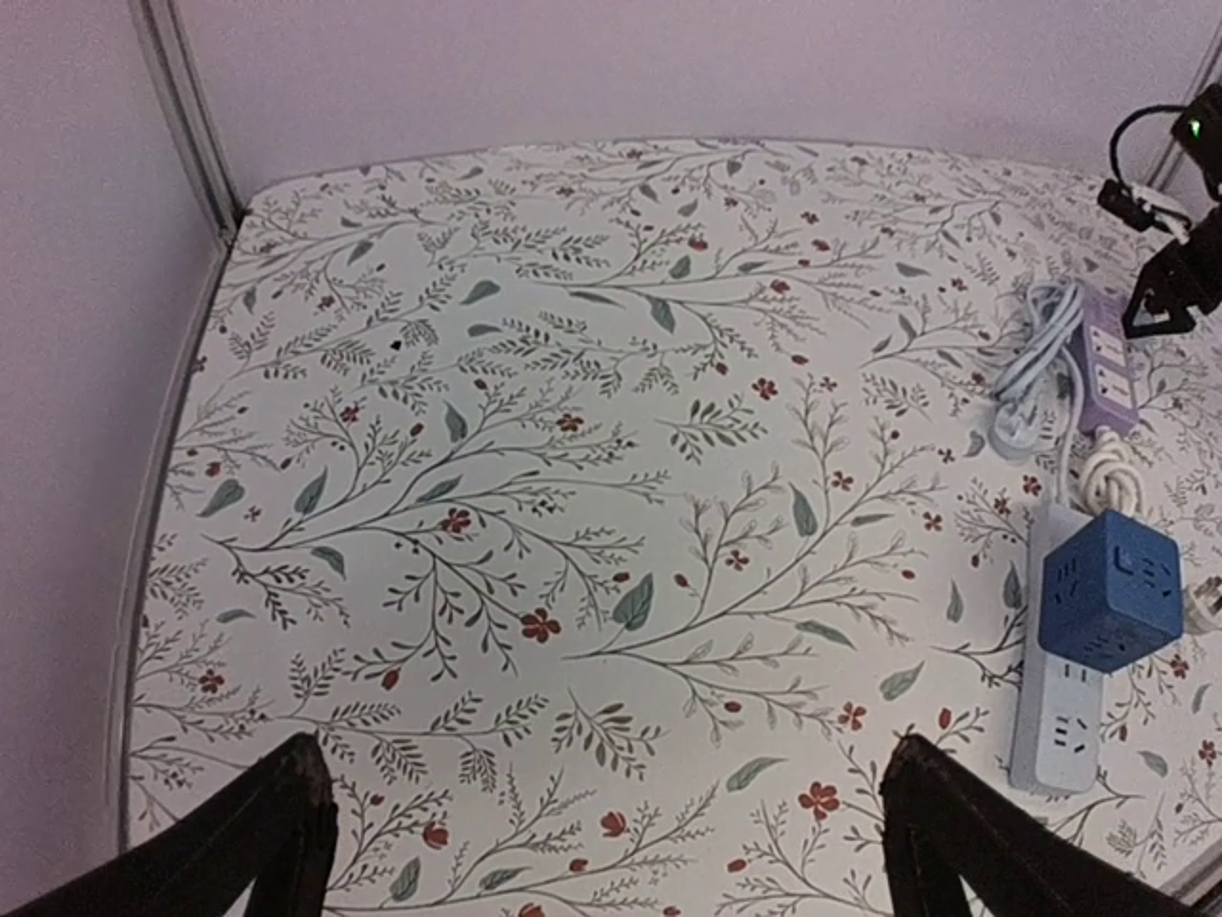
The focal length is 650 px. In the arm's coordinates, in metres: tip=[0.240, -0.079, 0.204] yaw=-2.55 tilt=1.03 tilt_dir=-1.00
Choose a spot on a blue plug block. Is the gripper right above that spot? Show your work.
Blue plug block: pixel (1114, 606)
Going straight down, the gripper lands at: (586, 820)
Offset right in the image: about 0.240 m
Offset up in the image: about 0.064 m
Image right, in the arm's axes = (cos(yaw), sin(yaw)) = (cos(-2.55), sin(-2.55)) = (-0.830, -0.558)
Image up, in the arm's axes = (-sin(yaw), cos(yaw)) = (0.558, -0.830)
Move = offset right * image right + offset up * image up = 0.240 * (-0.830, -0.558) + 0.064 * (0.558, -0.830) = (-0.163, -0.187) m
New position = tip + move = (0.240, -0.079) + (-0.163, -0.187) = (0.077, -0.266) m
Length of the move = sqrt((-0.163)^2 + (-0.187)^2) = 0.248 m
Lined up (within 0.02 m)? 0.248 >= 0.02, so no
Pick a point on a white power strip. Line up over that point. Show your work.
White power strip: pixel (1054, 755)
Going straight down, the gripper lands at: (586, 820)
Offset right in the image: about 0.233 m
Offset up in the image: about 0.005 m
Image right, in the arm's axes = (cos(yaw), sin(yaw)) = (cos(-2.55), sin(-2.55)) = (-0.830, -0.558)
Image up, in the arm's axes = (-sin(yaw), cos(yaw)) = (0.558, -0.830)
Move = offset right * image right + offset up * image up = 0.233 * (-0.830, -0.558) + 0.005 * (0.558, -0.830) = (-0.191, -0.134) m
New position = tip + move = (0.240, -0.079) + (-0.191, -0.134) = (0.049, -0.213) m
Length of the move = sqrt((-0.191)^2 + (-0.134)^2) = 0.233 m
Lined up already (within 0.02 m)? 0.233 >= 0.02, so no
